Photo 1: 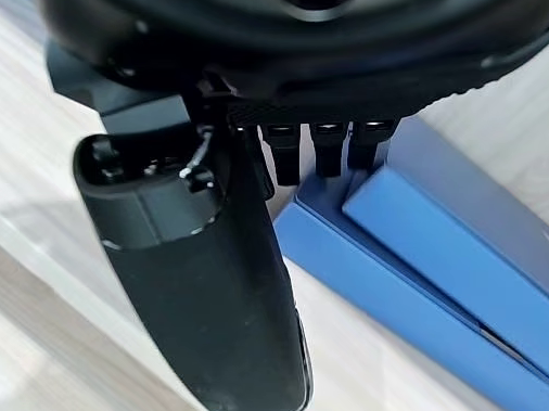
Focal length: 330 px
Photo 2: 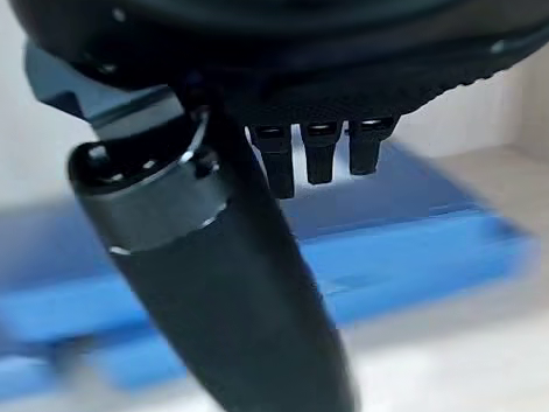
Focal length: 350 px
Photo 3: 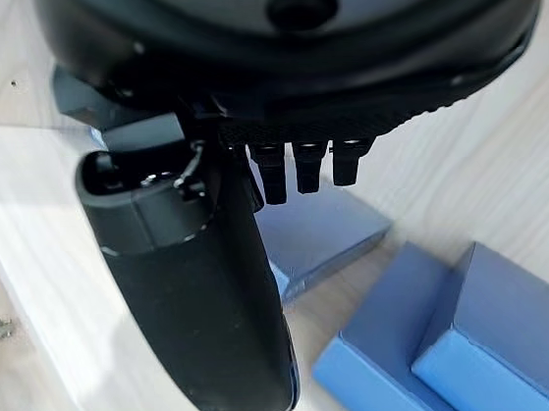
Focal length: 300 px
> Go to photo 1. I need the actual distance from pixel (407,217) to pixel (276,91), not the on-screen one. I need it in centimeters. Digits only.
10
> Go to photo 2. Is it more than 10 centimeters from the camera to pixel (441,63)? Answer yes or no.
no
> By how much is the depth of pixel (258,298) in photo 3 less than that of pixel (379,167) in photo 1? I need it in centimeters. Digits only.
7
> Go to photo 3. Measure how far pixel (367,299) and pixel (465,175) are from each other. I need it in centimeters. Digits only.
17
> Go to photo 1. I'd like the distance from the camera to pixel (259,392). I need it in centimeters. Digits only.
7
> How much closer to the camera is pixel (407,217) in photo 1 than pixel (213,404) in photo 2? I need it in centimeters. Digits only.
7
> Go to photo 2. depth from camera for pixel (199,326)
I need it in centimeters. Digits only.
7
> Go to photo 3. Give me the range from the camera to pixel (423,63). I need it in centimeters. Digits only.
5
